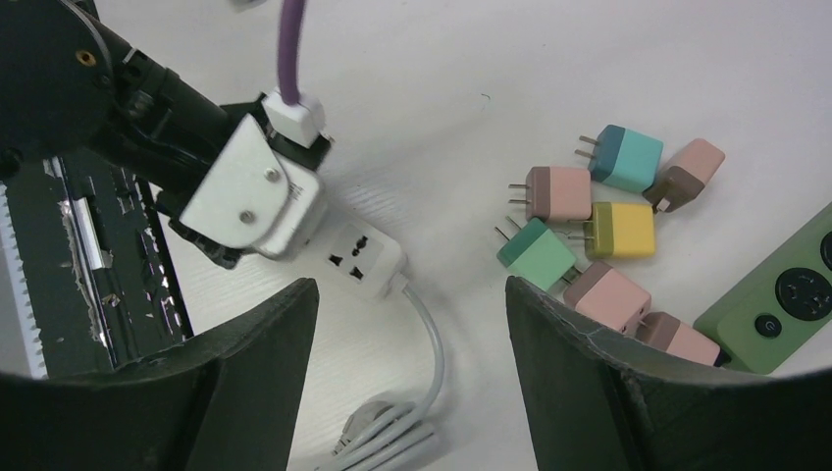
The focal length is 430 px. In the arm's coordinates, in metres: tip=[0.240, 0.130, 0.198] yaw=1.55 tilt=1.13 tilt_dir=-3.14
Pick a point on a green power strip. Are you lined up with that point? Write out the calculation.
Green power strip: pixel (769, 314)
Spot straight below the gripper: (423, 315)
Error right in the image ≈ 0.239 m
Error up in the image ≈ -0.002 m
Image right, in the arm's axes = (cos(yaw), sin(yaw)) = (cos(1.55), sin(1.55)) = (0.021, 1.000)
Image up, in the arm's axes = (-sin(yaw), cos(yaw)) = (-1.000, 0.021)
Move = error right × image right + error up × image up = 0.239 × (0.021, 1.000) + (-0.002) × (-1.000, 0.021) = (0.007, 0.239) m
Target = tip + move = (0.240, 0.130) + (0.007, 0.239) = (0.247, 0.369) m
Distance to move = √(0.007² + 0.239²) = 0.239 m
Lined up (within 0.02 m)? 0.239 ≥ 0.02, so no
